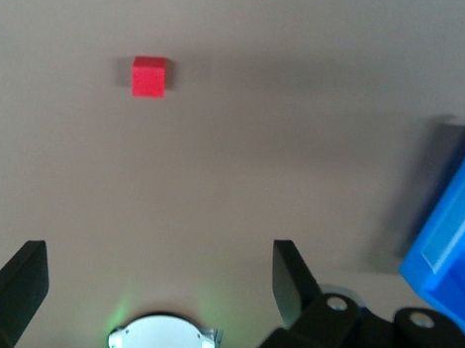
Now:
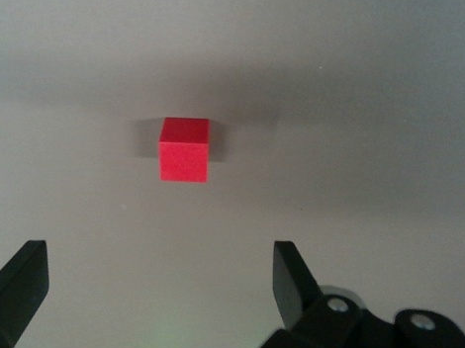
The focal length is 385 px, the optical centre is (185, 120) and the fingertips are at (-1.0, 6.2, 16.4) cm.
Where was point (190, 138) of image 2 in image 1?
[153, 65]
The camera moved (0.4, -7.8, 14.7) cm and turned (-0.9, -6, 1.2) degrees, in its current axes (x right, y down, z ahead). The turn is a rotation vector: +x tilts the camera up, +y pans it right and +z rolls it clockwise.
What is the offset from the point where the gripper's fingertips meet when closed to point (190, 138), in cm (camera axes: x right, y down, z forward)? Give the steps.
In image 1: (153, 65)
Lens distortion: small
Corrected for the turn = (153, 65) rotated by (0.9, 6, -1.2) degrees = (192, 59)
Shift in y = 59 - 138 = -79 px
Pixels from centre = 59 - 120 = -61 px
Depth = (focal length · move down - pixels from centre · move ahead) / shift = (385 · (-7.8) - (-61) · 14.7) / (-79) = (-3003 - (-896.7)) / (-79) = -2106.3 / (-79) = 26.7 cm
Right of the camera = (x - centre x) · depth / focal length = (190 - 185) · 26.7 / 385 = 0.3 cm
Down from the camera = (y - centre y) · depth / focal length = (138 - 120) · 26.7 / 385 = 1.2 cm
Offset = (right, down, depth) - fingertips = (0.3, 1.2, 26.7) - (-1.0, 6.2, 16.4) = (1.3, -5.0, 10.3) cm
Would the fingertips close on that exact spot? no
